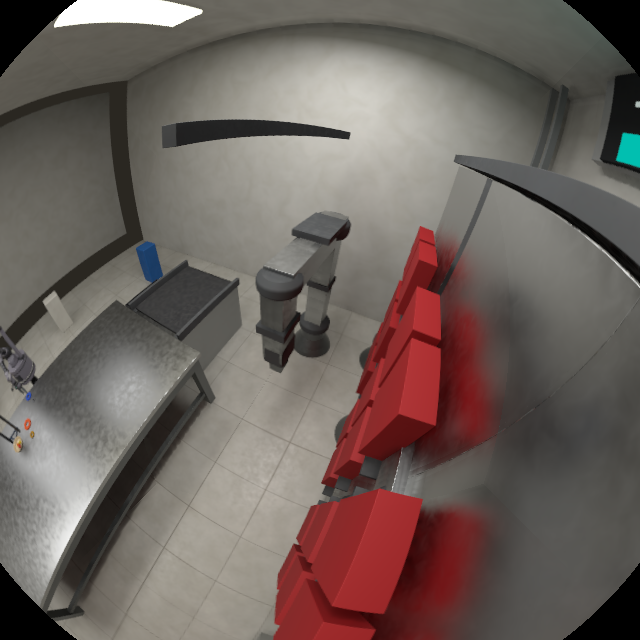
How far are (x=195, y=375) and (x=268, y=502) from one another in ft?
4.824

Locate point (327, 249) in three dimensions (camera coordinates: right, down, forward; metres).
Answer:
(0.064, -0.601, 2.005)

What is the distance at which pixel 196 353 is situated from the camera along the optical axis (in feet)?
6.573

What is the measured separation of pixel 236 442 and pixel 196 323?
136.3 cm

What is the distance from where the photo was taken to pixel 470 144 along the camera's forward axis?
1.845 m

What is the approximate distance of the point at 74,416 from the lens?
123.3cm

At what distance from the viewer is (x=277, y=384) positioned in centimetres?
291.0

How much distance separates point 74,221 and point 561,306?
7807mm

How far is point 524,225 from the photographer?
48.5cm

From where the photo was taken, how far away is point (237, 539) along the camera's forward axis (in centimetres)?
154.5

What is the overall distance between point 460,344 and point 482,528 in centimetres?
63.2

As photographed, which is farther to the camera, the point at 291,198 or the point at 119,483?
the point at 291,198

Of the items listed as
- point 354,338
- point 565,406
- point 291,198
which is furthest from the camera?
point 354,338

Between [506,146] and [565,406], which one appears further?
[506,146]

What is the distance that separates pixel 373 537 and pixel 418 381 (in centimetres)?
50.2

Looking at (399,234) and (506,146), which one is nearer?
(506,146)

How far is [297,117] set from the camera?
233.1cm

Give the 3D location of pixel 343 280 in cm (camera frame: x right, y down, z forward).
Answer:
(36.8, -61.8, 374.6)

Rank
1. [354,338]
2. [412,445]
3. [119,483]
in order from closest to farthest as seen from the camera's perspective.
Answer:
1. [412,445]
2. [119,483]
3. [354,338]

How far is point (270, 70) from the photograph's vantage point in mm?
1913

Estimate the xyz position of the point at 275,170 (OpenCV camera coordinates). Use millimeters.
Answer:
(-629, -2113, 2935)

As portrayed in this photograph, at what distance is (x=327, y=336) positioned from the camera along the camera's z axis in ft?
11.320

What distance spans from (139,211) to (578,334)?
23.009 ft
